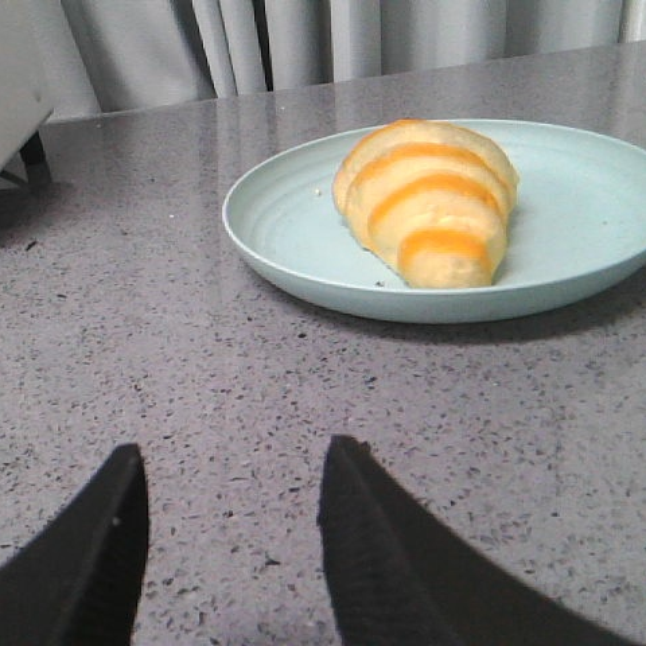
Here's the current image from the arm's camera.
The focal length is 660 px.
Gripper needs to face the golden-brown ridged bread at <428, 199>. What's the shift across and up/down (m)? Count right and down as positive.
0.081, -0.017

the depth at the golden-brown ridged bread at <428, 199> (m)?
0.273

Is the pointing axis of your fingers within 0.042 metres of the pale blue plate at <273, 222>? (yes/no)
yes

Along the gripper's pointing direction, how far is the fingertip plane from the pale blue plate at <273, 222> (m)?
0.242

